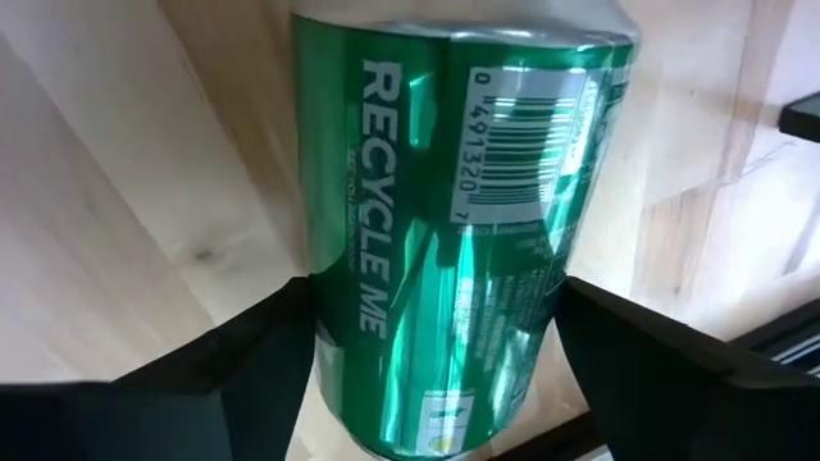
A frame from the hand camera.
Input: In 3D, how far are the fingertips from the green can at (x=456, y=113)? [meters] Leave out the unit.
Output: 0.057
